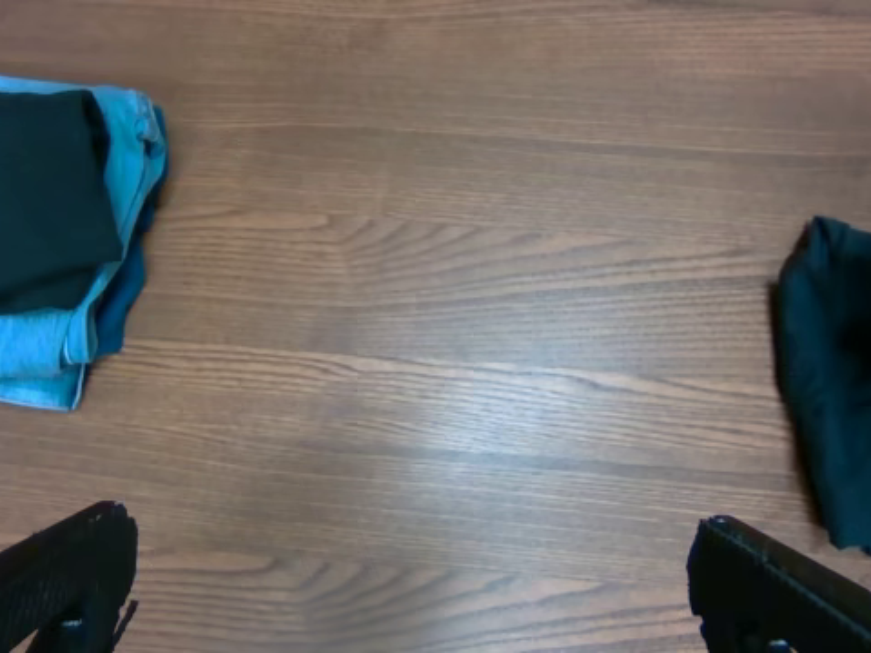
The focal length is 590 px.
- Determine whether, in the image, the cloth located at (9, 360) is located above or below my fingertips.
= above
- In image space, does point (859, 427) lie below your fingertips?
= no
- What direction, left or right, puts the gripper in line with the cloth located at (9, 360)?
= left
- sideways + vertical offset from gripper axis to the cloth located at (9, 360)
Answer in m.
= left: 0.294 / down: 0.134
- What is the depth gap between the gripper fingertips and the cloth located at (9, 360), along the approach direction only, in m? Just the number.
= 0.297
